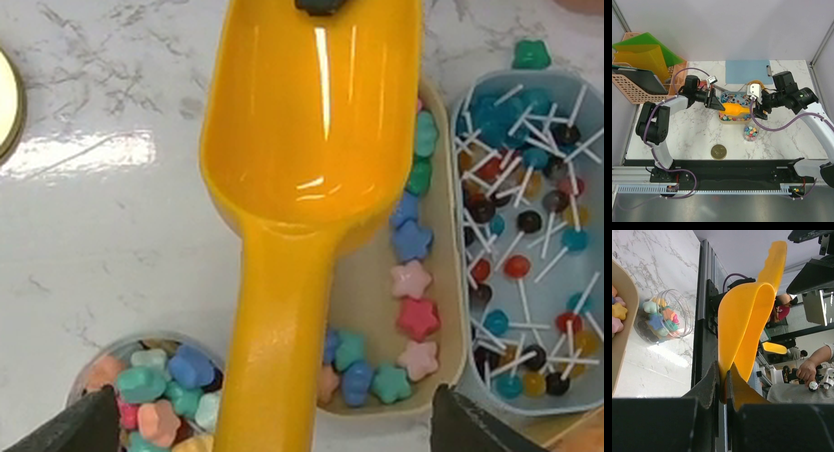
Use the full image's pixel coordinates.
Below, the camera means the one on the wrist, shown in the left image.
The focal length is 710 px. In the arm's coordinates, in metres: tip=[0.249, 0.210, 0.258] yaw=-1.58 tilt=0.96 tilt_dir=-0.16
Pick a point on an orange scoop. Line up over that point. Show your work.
Orange scoop: at (315, 118)
Where the gripper would land: (261, 413)
Gap right in the picture ~ 0.027 m
Gap up in the picture ~ 0.090 m
Picture right, in the arm's axes = (cos(yaw), sin(yaw)) = (cos(-1.58), sin(-1.58)) = (-0.009, -1.000)
Picture up, in the arm's axes = (-sin(yaw), cos(yaw)) = (1.000, -0.009)
Move = gap right * picture right + gap up * picture up = 0.027 * (-0.009, -1.000) + 0.090 * (1.000, -0.009) = (0.090, -0.028) m
Target = tip + move = (0.249, 0.210) + (0.090, -0.028) = (0.339, 0.182) m
Length of the move = sqrt(0.090**2 + (-0.028)**2) = 0.094 m
Already lined up (within 0.02 m)? 0.094 >= 0.02, so no
